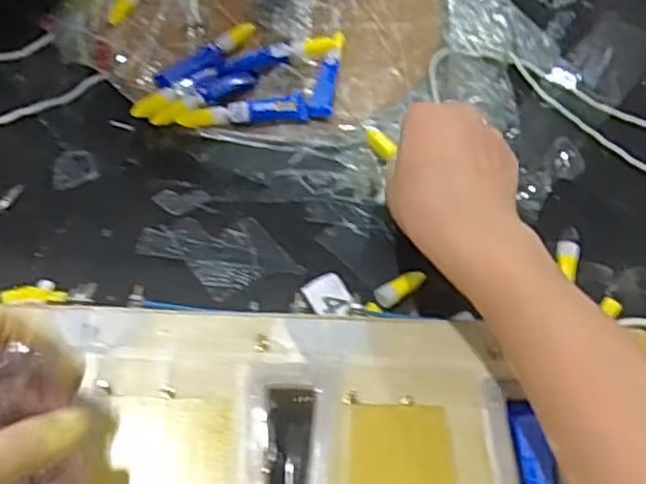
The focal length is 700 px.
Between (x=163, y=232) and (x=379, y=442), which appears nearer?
(x=379, y=442)

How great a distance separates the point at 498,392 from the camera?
0.354 m

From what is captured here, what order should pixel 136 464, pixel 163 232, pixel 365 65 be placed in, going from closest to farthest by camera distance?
pixel 136 464, pixel 163 232, pixel 365 65

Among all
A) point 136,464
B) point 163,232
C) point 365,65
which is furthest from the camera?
point 365,65

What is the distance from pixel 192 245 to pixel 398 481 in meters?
0.192

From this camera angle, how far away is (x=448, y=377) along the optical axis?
14.06 inches

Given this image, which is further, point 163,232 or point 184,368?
point 163,232

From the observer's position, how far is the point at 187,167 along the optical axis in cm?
46.7

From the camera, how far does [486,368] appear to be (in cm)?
36.1

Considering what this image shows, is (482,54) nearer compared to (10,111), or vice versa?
(10,111)

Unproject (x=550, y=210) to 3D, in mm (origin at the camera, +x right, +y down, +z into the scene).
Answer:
(151, -21, 466)

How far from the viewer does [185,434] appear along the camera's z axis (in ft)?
1.098

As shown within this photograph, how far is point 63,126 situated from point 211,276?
0.519 feet

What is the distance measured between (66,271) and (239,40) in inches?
8.68

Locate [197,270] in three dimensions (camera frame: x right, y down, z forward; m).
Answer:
(-0.077, 0.017, 0.425)

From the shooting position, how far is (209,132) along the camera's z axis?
0.479 meters

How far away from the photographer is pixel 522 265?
31.7cm

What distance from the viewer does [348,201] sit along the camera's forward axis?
1.511 feet

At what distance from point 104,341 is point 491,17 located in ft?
1.306

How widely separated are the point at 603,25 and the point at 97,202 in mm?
421

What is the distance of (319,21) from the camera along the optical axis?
54.6 cm

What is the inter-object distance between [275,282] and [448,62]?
0.754ft

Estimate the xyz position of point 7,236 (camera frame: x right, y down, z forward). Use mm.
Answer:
(-196, -4, 431)
